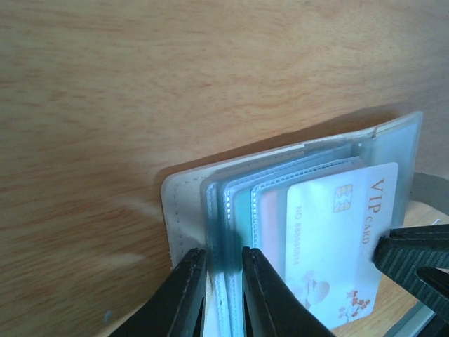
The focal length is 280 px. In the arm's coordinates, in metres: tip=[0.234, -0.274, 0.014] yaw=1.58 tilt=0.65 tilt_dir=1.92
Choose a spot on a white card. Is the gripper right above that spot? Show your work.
White card: at (339, 213)
Going straight down, the gripper lands at: (222, 262)
Error right in the picture: about 0.050 m
Error up in the picture: about 0.011 m
Picture right, in the arm's axes = (cos(yaw), sin(yaw)) = (cos(1.58), sin(1.58)) = (-0.009, 1.000)
Picture up, in the arm's axes = (-sin(yaw), cos(yaw)) = (-1.000, -0.009)
Move = error right * picture right + error up * picture up = 0.050 * (-0.009, 1.000) + 0.011 * (-1.000, -0.009) = (-0.011, 0.050) m
Goal = tip + move = (0.234, -0.274) + (-0.011, 0.050) = (0.223, -0.224) m
Distance to move = sqrt((-0.011)^2 + 0.050^2) = 0.051 m
Lined up (within 0.02 m)? 0.051 >= 0.02, so no
